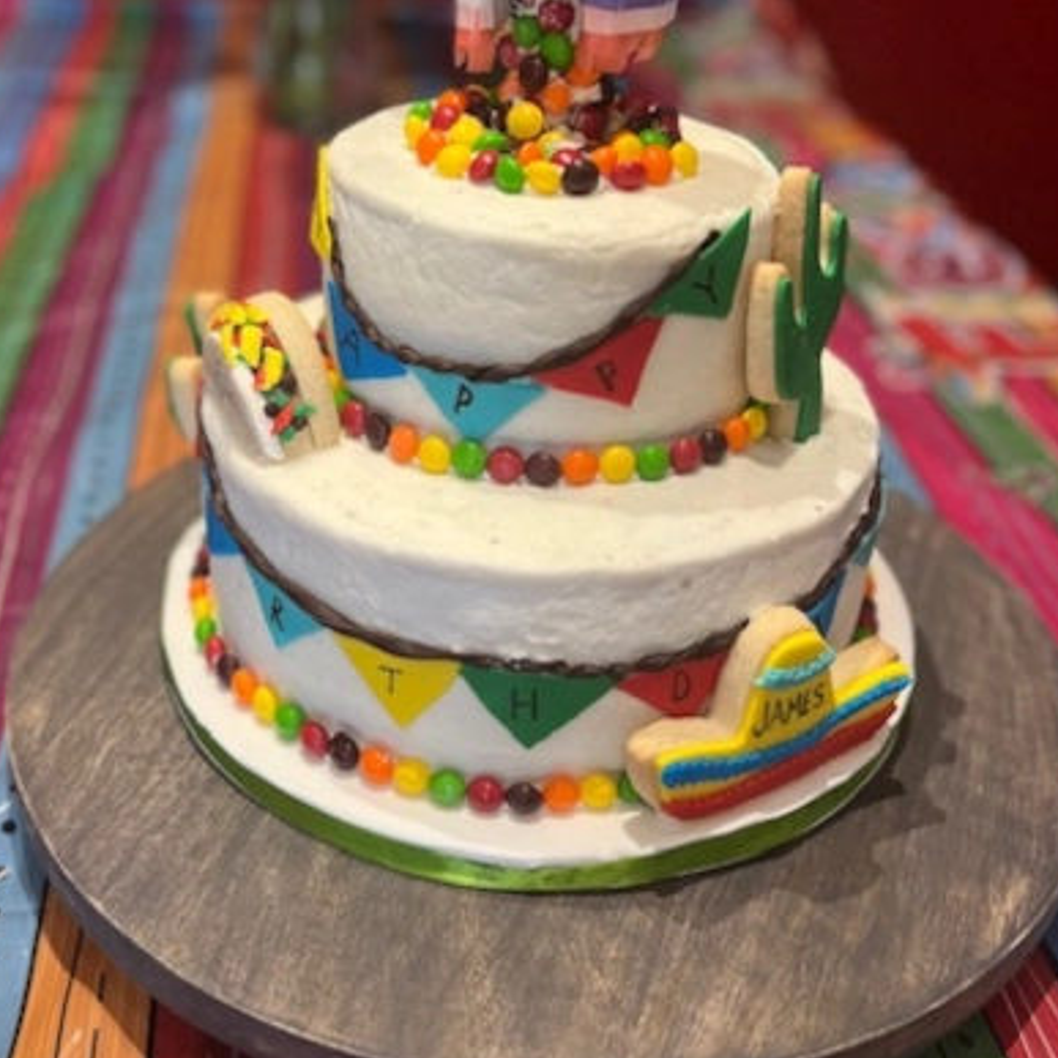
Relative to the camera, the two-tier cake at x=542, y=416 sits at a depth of 772 mm.
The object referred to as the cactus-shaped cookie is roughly 96 mm long.
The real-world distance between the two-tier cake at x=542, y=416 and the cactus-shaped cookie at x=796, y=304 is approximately 101 mm.
